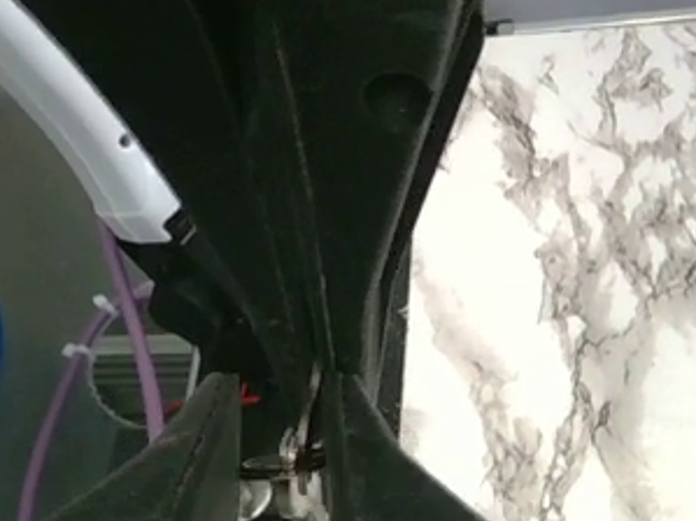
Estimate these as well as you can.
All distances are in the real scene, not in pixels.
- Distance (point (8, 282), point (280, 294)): 18.9 inches
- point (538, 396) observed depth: 18.3 inches
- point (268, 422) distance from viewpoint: 18.5 inches
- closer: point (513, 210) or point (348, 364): point (348, 364)
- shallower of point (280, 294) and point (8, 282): point (280, 294)
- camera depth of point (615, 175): 21.1 inches
